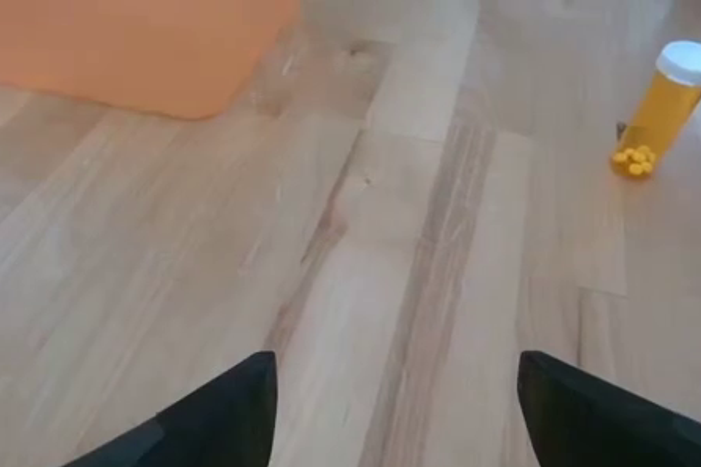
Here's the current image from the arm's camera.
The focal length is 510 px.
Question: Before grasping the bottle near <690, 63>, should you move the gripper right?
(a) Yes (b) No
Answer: (a)

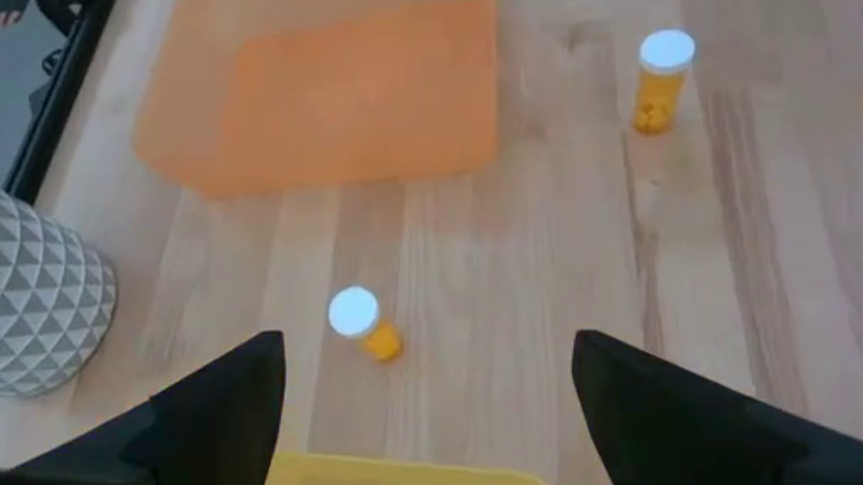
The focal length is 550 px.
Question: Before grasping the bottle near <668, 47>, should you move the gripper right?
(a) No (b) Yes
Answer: (b)

